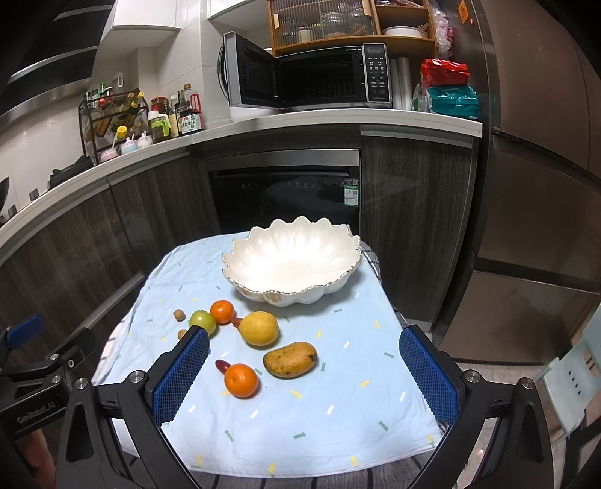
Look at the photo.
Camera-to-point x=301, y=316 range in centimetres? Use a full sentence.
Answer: Looking through the camera, point x=301, y=316 is about 40 cm away.
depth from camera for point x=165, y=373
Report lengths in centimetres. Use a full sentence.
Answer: From the viewpoint of this photo, point x=165, y=373 is 7 cm away.
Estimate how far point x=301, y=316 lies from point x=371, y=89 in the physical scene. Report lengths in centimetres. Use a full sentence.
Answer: A string stretched from point x=371, y=89 to point x=301, y=316 would measure 75 cm.
